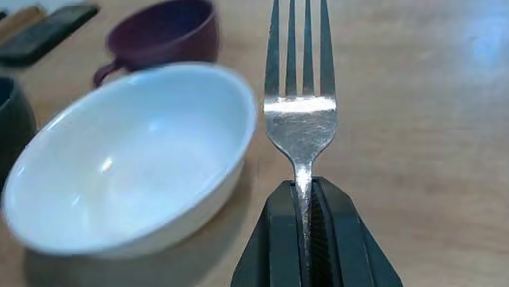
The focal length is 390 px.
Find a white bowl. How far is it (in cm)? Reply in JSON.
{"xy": [137, 164], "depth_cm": 27.1}
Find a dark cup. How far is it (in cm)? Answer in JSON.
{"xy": [190, 38], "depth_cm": 27.0}
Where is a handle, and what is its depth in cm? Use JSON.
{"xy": [104, 72], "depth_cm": 28.6}
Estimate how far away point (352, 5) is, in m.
0.40
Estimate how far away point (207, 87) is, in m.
0.27
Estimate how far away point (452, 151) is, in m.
0.23
